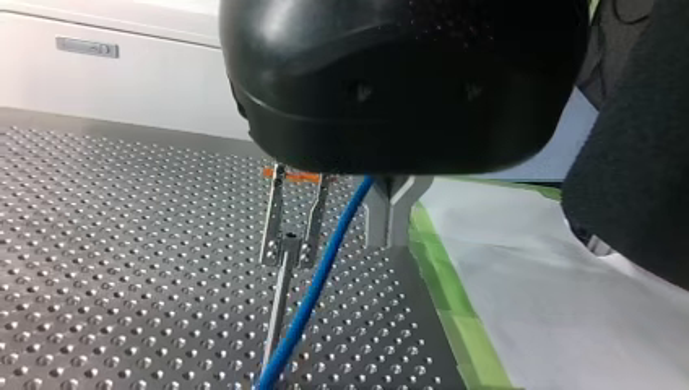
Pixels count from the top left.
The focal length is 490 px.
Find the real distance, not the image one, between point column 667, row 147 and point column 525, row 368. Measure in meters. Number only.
0.412

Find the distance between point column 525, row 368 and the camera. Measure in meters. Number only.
0.416

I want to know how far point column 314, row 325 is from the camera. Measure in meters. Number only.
0.403

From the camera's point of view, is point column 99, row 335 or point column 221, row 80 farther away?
point column 221, row 80

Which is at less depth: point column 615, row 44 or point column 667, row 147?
point column 667, row 147

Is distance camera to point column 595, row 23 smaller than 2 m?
yes

